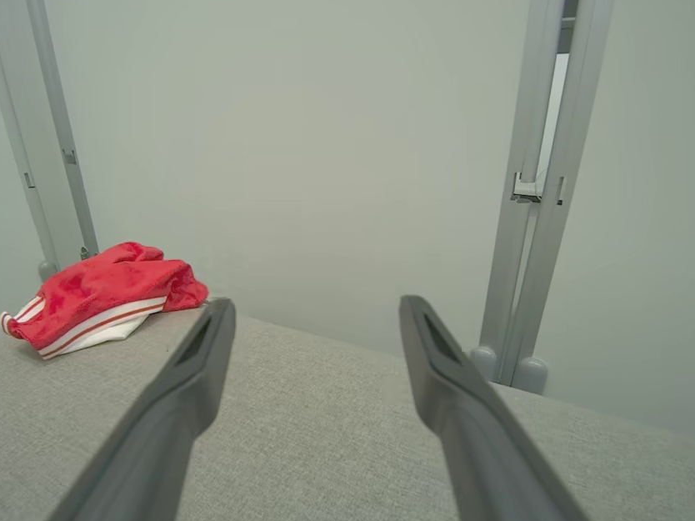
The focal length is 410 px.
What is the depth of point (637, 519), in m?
0.222
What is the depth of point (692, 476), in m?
0.254
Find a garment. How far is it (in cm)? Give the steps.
Location: (96, 300)
Opposite edges: (15, 337), (185, 263)
Span in pixels = √((185 − 15)² + (337 − 263)²) = 185 px
Physical span ≈ 19.4 cm
Depth = focal length × physical span ÷ span in pixels = 410 × 19.4 ÷ 185 = 43.0 cm
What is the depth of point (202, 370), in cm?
8.5
